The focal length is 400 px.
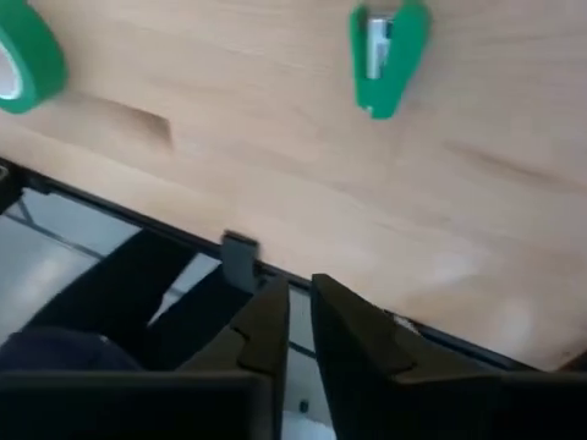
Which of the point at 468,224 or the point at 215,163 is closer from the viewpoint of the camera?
the point at 468,224

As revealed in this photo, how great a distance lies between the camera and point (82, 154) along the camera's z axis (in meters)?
0.284

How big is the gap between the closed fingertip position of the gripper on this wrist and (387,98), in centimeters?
9.0

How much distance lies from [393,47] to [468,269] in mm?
134

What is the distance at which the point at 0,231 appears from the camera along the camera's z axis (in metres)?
1.595

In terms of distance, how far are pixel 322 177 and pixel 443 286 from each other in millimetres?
98

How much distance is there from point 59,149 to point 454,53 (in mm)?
278

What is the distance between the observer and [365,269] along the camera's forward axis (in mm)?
256

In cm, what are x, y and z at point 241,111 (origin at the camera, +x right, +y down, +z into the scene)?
(-2.8, -5.7, 20.6)

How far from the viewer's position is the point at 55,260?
1.566 metres

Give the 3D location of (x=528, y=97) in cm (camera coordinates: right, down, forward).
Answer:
(8.7, -4.6, 15.5)

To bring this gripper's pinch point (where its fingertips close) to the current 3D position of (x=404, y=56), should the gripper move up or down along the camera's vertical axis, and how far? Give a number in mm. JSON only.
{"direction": "up", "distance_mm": 78}

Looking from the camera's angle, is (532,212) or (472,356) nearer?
(532,212)

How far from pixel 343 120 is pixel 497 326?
6.32 inches

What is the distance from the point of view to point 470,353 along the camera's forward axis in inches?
10.30

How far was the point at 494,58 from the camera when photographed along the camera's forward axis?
0.150m

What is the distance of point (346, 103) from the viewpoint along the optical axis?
182 mm

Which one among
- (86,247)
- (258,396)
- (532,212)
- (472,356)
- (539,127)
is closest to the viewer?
(258,396)

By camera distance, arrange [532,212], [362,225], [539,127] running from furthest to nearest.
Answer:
[362,225] → [532,212] → [539,127]

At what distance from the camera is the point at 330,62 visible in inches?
6.77

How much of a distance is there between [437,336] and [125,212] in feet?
0.823

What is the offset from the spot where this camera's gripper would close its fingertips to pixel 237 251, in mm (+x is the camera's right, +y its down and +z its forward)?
(-41, 3, 172)

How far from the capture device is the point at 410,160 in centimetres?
19.1

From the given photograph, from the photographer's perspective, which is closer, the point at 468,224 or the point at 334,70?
the point at 334,70

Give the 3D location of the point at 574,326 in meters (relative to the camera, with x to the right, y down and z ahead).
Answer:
(0.151, 0.058, 0.226)

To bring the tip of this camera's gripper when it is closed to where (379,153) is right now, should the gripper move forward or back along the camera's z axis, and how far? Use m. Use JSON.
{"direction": "forward", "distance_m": 0.084}

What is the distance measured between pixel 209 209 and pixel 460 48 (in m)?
0.180
